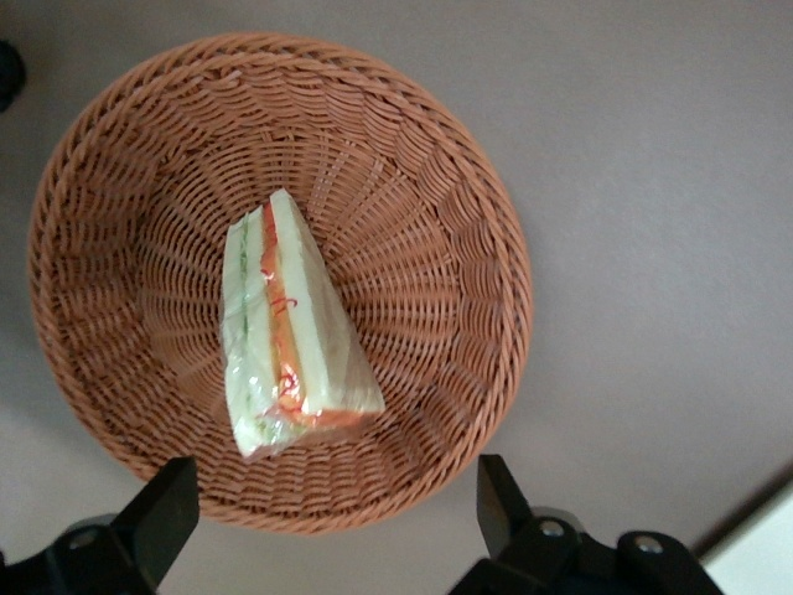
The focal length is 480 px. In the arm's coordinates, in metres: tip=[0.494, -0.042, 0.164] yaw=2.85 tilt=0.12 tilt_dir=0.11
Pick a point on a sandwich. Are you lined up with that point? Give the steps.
Sandwich: at (291, 329)
Spot straight below the gripper: (406, 334)
Gap right in the picture: about -0.046 m
Gap up in the picture: about 0.027 m
Picture right, in the arm's axes = (cos(yaw), sin(yaw)) = (cos(2.85), sin(2.85)) = (-0.958, 0.287)
Picture up, in the arm's axes = (-sin(yaw), cos(yaw)) = (-0.287, -0.958)
Move = gap right * picture right + gap up * picture up = -0.046 * (-0.958, 0.287) + 0.027 * (-0.287, -0.958) = (0.036, -0.039) m
New position = tip + move = (0.494, -0.042) + (0.036, -0.039) = (0.530, -0.081) m
Length of the move = sqrt(0.036^2 + (-0.039)^2) = 0.053 m
Lined up (within 0.02 m)? 0.053 >= 0.02, so no
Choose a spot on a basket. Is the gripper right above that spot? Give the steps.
Basket: at (459, 200)
Spot straight below the gripper: (406, 334)
Gap right in the picture: about 0.033 m
Gap up in the picture: about 0.085 m
Picture right, in the arm's axes = (cos(yaw), sin(yaw)) = (cos(2.85), sin(2.85)) = (-0.958, 0.287)
Picture up, in the arm's axes = (-sin(yaw), cos(yaw)) = (-0.287, -0.958)
Move = gap right * picture right + gap up * picture up = 0.033 * (-0.958, 0.287) + 0.085 * (-0.287, -0.958) = (-0.056, -0.072) m
New position = tip + move = (0.494, -0.042) + (-0.056, -0.072) = (0.438, -0.114) m
Length of the move = sqrt((-0.056)^2 + (-0.072)^2) = 0.091 m
Lined up (within 0.02 m)? 0.091 >= 0.02, so no
